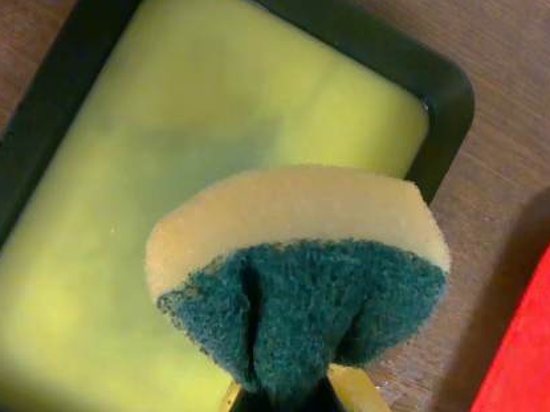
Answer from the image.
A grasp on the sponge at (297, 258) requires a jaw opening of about 4.3cm.
